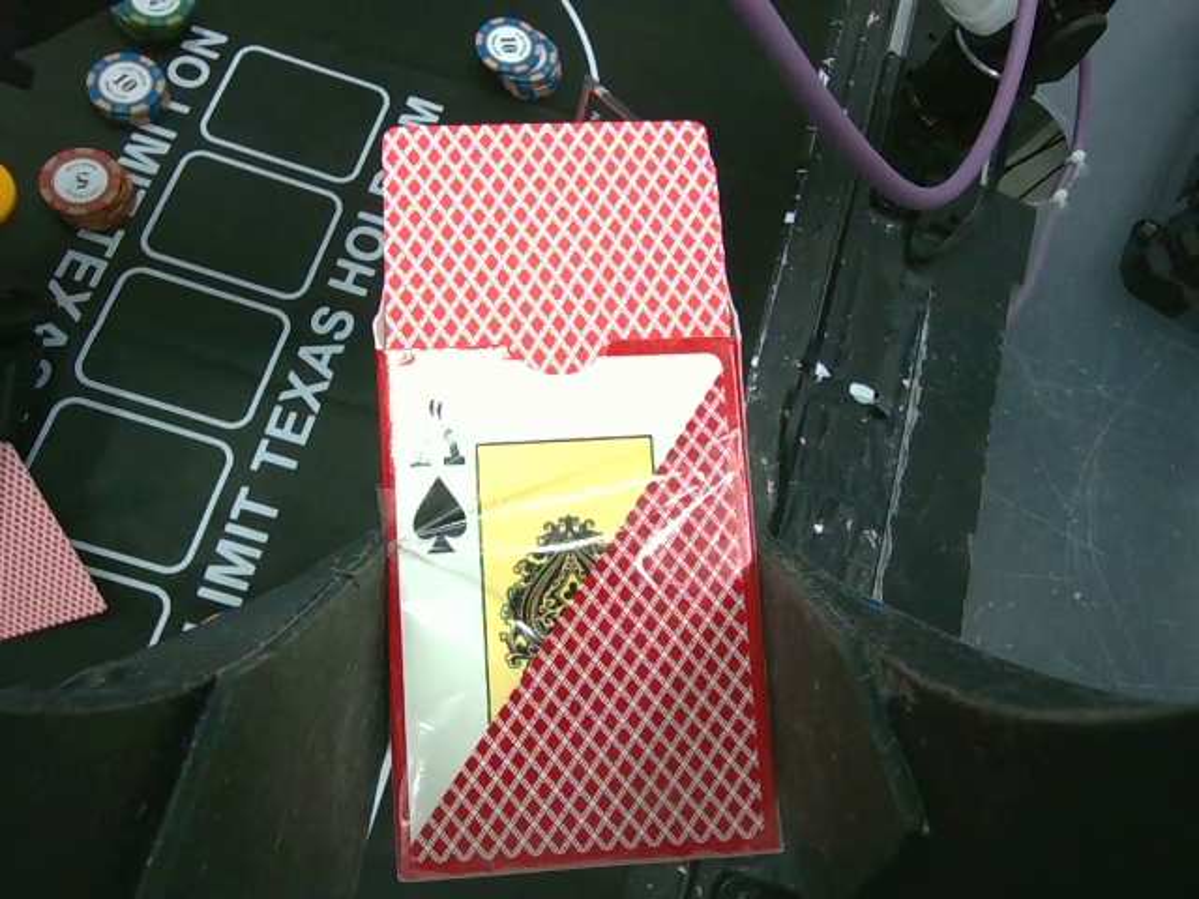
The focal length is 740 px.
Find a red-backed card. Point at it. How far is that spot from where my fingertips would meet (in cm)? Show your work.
Where the fingertips would meet: at (576, 545), depth ≈ 14.9 cm
Red-backed card: at (581, 716), depth ≈ 12.1 cm
Ahead = object depth − fingertip depth = 12.1 − 14.9 = -2.8 cm
Right of the fingertips ≈ 0.1 cm
Down from the fingertips ≈ 2.5 cm
Straight-line distance = √(ahead² + right² + down²) = √((-2.8)² + 0.1² + 2.5²) = 3.8 cm
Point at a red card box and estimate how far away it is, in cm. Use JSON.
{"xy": [559, 244], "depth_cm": 13.6}
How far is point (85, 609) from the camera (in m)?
0.350
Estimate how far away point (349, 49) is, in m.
0.449
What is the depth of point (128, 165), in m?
0.410
